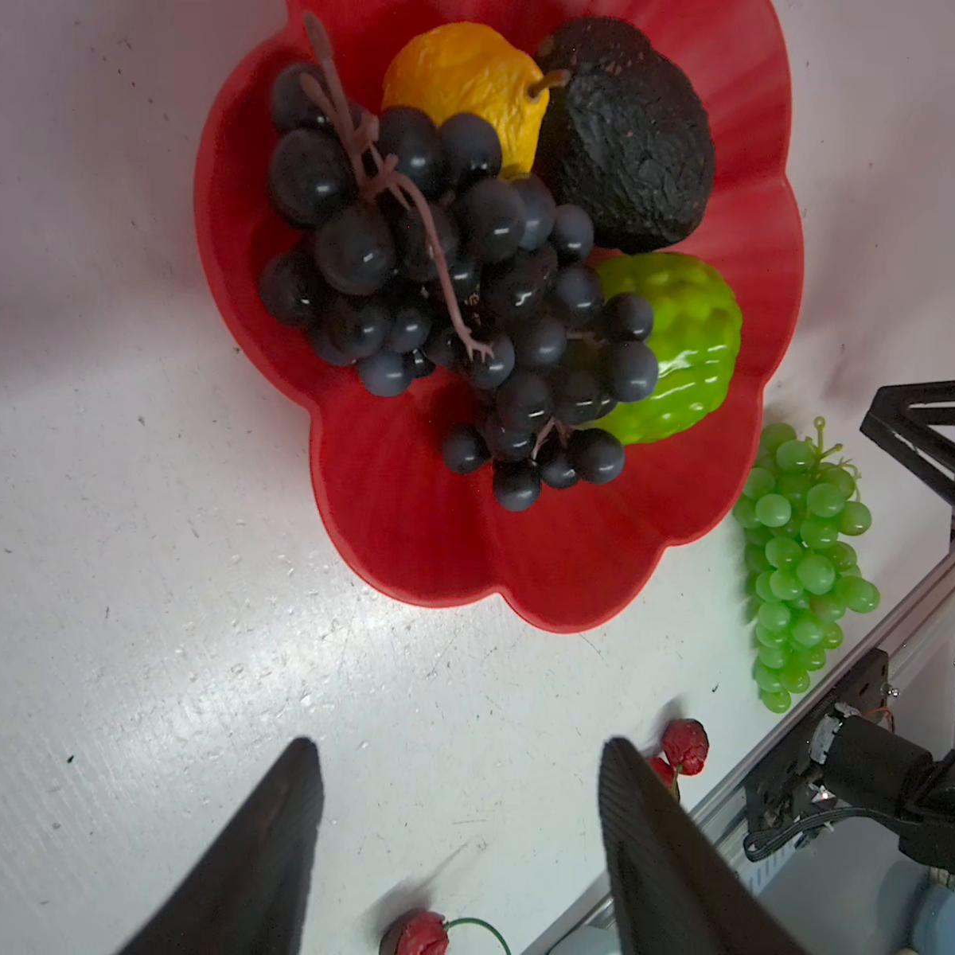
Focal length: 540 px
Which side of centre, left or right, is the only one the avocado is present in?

right

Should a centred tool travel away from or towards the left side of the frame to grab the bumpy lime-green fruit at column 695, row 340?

away from

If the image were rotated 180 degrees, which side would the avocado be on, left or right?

left

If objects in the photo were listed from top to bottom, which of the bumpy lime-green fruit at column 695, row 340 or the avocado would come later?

the bumpy lime-green fruit

